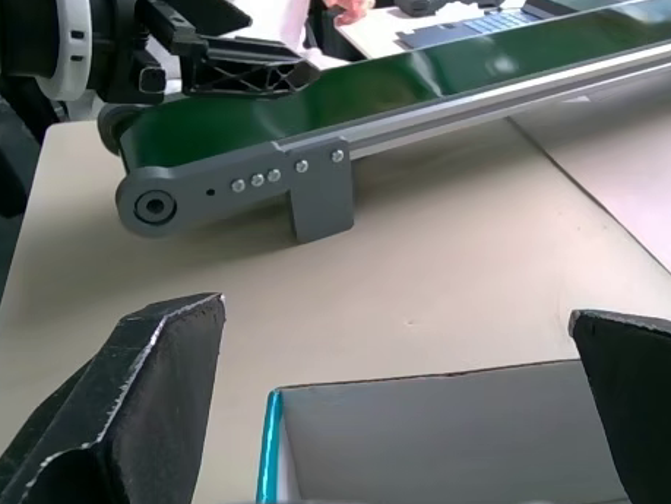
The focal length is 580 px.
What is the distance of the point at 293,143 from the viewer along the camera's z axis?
339 millimetres

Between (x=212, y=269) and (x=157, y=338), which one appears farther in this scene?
(x=212, y=269)

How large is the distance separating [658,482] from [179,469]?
0.210 ft

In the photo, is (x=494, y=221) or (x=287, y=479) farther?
(x=494, y=221)

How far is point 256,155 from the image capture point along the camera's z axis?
0.327m

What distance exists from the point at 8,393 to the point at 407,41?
0.680 metres

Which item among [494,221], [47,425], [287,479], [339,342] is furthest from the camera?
[494,221]

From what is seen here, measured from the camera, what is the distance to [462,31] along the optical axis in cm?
82.0

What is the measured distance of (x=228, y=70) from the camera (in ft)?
1.065

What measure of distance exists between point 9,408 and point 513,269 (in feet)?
0.926

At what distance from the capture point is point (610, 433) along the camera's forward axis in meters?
0.088

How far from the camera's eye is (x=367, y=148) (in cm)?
36.2

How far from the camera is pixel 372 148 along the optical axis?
0.364 meters

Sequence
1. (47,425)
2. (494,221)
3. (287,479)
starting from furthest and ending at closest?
(494,221), (287,479), (47,425)

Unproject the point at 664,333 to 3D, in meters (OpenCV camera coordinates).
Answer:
(0.044, 0.011, 0.075)

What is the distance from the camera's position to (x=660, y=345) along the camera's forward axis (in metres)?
0.075

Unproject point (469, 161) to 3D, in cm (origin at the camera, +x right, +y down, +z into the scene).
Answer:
(10.3, -6.9, 44.2)

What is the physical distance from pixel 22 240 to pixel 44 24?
0.181 m

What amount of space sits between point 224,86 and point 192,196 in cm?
6.5

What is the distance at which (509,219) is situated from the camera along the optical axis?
38.4 cm

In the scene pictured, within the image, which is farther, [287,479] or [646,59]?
[646,59]

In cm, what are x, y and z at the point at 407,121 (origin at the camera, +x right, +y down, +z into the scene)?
(4.5, -8.1, 36.5)

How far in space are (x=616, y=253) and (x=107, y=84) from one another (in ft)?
0.994
